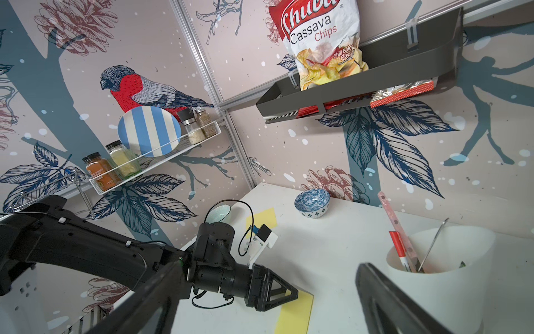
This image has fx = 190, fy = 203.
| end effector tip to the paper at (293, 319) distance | 382 mm. |
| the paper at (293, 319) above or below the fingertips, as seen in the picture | Below. |
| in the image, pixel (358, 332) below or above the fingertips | Below. |
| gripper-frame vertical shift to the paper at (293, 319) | Down by 347 mm. |
